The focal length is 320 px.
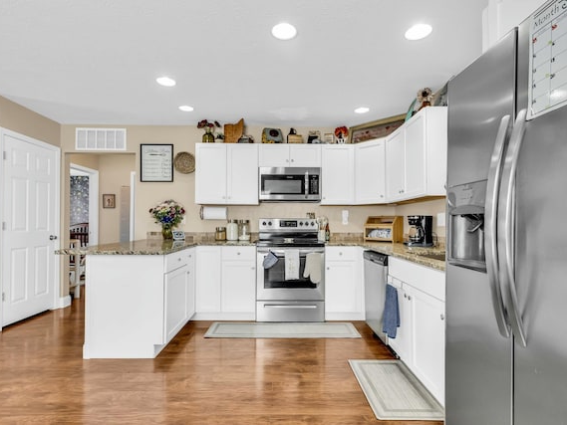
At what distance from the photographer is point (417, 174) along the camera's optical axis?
9.27ft

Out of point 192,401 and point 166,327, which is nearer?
point 192,401

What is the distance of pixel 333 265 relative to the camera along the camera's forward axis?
3534 mm

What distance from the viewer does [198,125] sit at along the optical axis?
4084 mm

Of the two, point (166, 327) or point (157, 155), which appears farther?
point (157, 155)

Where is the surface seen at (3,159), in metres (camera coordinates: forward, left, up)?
(3.50, 2.91, 0.55)

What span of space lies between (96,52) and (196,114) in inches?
57.4

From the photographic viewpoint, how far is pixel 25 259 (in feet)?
12.4

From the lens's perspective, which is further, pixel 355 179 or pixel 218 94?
pixel 355 179

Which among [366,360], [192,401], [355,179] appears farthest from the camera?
[355,179]

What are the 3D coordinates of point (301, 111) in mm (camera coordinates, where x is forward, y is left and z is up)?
(3727, -211, 1159)

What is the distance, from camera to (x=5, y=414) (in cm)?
196

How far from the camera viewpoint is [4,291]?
3521mm

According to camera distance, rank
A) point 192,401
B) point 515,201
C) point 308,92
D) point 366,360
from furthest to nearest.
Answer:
1. point 308,92
2. point 366,360
3. point 192,401
4. point 515,201

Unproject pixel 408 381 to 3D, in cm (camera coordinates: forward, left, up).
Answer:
(223, -87, -119)

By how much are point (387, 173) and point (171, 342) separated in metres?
2.81

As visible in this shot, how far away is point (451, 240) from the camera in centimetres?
131

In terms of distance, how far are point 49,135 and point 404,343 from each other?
464 cm

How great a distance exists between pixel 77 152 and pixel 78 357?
2.79 m

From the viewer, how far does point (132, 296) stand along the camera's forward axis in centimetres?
266

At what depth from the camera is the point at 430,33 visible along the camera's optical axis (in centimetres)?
215

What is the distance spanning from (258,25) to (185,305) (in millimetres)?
2572

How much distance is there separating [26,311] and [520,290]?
470 cm
